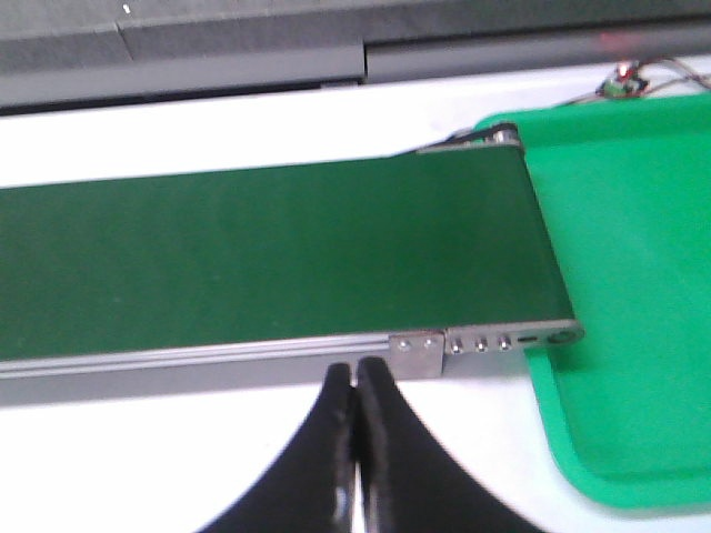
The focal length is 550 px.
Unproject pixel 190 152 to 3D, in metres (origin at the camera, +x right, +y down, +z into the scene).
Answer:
(-0.155, -0.097, 0.526)

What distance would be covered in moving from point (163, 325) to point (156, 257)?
2.14 inches

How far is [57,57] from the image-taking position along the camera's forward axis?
51.5cm

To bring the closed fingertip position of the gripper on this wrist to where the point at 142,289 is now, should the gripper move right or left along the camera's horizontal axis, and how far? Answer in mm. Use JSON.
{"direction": "left", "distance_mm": 138}

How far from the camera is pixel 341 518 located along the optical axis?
2.47 inches

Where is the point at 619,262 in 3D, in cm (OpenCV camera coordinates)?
(20.2, 0.7, 41.7)

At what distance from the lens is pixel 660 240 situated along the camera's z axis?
42.6 cm

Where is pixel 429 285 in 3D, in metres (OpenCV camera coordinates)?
(0.048, 0.020, 0.342)

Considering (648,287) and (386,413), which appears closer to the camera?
(386,413)

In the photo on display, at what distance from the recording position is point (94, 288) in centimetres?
35.8

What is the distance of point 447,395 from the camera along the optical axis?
0.37 meters

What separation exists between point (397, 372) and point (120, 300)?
0.18 m

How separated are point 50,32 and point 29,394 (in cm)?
32.0

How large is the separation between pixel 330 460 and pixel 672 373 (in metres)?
0.36

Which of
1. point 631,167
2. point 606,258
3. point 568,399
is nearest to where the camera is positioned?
point 568,399

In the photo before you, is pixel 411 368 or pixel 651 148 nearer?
pixel 411 368

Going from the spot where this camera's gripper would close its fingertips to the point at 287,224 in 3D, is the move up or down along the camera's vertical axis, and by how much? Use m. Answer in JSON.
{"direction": "up", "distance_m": 0.052}

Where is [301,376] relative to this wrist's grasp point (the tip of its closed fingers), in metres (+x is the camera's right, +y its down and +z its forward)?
(-0.038, 0.055, 0.267)

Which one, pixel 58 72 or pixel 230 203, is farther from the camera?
pixel 58 72

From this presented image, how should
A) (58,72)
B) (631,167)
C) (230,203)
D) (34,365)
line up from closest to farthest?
(34,365)
(230,203)
(631,167)
(58,72)

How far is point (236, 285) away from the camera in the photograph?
0.35 meters

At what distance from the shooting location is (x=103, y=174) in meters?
0.52

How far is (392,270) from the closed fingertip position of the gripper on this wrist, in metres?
0.24

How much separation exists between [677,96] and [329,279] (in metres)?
0.36

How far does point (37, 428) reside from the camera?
0.38m

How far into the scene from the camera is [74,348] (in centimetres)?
33.5

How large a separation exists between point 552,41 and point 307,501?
0.57 meters
